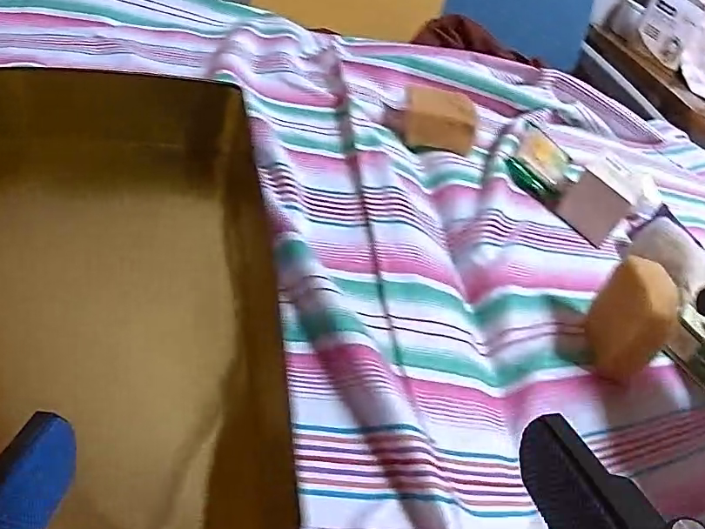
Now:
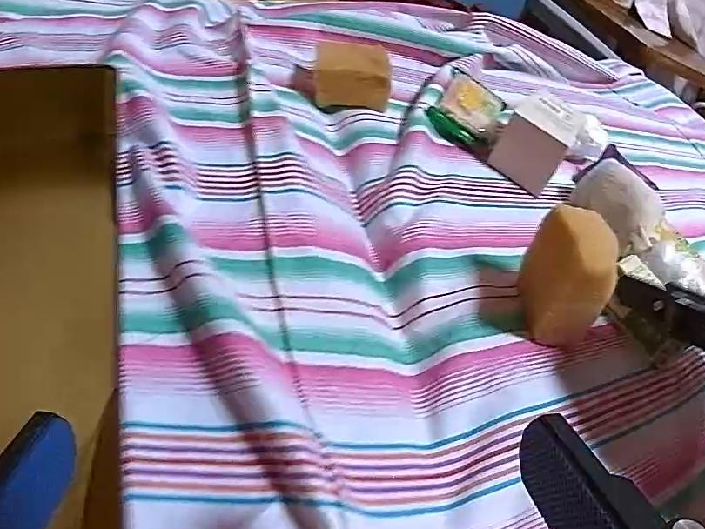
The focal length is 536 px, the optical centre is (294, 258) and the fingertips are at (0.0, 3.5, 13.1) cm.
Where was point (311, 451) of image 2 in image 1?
[428, 452]
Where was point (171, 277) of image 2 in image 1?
[293, 289]
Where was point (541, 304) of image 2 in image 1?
[607, 343]
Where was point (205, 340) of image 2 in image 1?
[331, 349]
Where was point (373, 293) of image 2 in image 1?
[465, 321]
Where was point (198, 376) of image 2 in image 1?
[320, 381]
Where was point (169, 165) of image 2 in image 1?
[284, 186]
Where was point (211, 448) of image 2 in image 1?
[334, 447]
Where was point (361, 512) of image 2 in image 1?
[468, 511]
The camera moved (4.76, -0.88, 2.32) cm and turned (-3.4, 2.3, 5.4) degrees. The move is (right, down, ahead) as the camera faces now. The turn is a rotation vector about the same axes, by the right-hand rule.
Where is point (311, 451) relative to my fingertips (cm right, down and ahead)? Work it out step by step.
Same point in image 1: (428, 452)
Lens distortion: too large to triangulate
Estimated depth: about 19.0 cm
Right of the camera: about 0.6 cm
Down from the camera: about 7.1 cm
From the fingertips = (right, down, depth) - fingertips = (0.6, 7.1, 19.0) - (0.0, 3.5, 13.1) = (0.6, 3.6, 5.9) cm
If I closed now, would that point be between the fingertips? no
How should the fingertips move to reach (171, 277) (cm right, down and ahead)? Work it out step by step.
Same point in image 1: (293, 289)
Lens distortion: small
Corrected for the turn = (293, 289) rotated by (3.4, -2.3, -5.4) degrees = (273, 258)
Parallax in x = 273 - 171 = 102 px
Pixels from centre = 273 - 294 = -21 px
Depth = (focal length * move right - pixels from centre * move ahead) / parallax = (536 * 4.76 - (-21) * 2.32) / 102 = (2551.36 - (-48.72)) / 102 = 2600.08 / 102 = 25.5 cm
Right of the camera = (x - centre x) * depth / focal length = (171 - 294) * 25.5 / 536 = -5.9 cm
Down from the camera = (y - centre y) * depth / focal length = (277 - 258) * 25.5 / 536 = 0.9 cm
From the fingertips = (right, down, depth) - fingertips = (-5.9, 0.9, 25.5) - (0.0, 3.5, 13.1) = (-5.9, -2.6, 12.4) cm
If I closed now, would that point be between the fingertips? no
